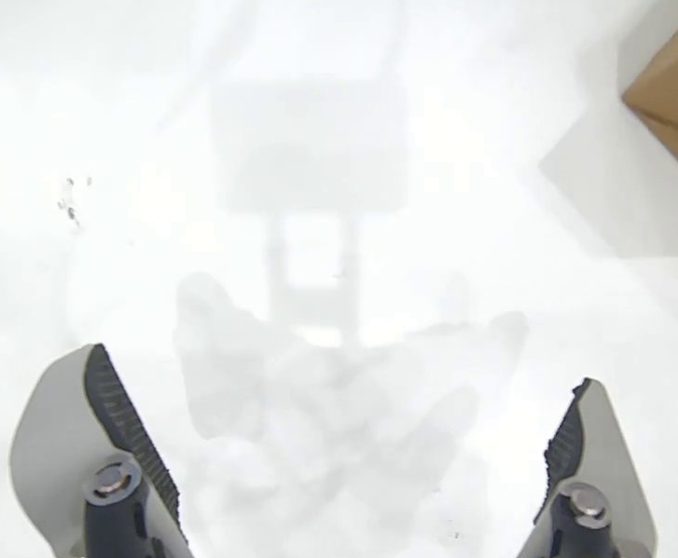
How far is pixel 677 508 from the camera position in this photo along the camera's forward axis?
166 mm

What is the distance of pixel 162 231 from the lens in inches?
6.47

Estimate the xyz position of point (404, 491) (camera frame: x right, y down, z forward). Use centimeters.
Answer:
(2.6, 8.4, 16.6)

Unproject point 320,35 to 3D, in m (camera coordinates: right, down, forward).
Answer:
(-0.006, -0.079, 0.162)

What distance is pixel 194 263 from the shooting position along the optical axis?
16.5 centimetres

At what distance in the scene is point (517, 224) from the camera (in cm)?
16.3

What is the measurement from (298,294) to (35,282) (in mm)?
97

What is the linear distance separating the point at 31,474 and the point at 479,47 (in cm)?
17.3

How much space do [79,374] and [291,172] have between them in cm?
10.2

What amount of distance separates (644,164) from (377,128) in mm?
96

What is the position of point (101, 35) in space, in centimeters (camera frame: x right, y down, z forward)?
(-7.9, -8.1, 16.2)

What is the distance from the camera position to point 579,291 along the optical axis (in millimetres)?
163

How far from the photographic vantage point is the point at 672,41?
0.152 m

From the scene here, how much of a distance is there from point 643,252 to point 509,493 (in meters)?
0.105

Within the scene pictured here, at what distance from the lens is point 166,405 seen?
0.166m

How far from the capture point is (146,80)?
0.163m

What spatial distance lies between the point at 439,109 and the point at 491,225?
43 mm

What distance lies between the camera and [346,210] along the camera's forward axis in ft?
0.536
